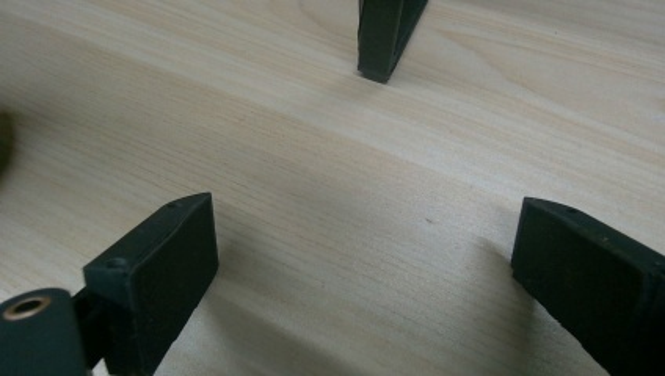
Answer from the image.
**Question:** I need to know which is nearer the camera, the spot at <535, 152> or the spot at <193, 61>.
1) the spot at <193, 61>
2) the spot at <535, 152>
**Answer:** 2

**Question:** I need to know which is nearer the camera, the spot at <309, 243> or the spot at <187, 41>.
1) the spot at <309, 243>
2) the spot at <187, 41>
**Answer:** 1

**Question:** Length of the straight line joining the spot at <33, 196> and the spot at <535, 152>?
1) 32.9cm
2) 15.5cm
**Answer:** 2

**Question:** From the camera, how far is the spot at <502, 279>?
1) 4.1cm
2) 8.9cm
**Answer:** 2

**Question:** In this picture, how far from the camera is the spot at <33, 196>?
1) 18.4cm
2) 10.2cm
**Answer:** 2

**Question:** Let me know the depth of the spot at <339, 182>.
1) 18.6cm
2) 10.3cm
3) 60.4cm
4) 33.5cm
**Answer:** 2

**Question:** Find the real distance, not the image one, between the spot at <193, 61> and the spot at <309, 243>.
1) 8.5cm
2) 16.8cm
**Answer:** 1

